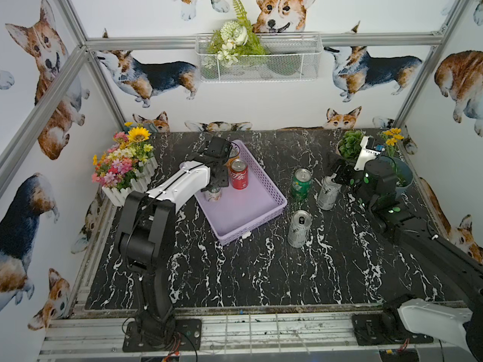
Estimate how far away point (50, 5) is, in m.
0.81
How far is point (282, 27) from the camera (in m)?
0.94
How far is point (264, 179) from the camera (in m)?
1.01
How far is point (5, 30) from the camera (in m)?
0.65
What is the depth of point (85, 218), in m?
0.95
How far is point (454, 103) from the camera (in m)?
0.94
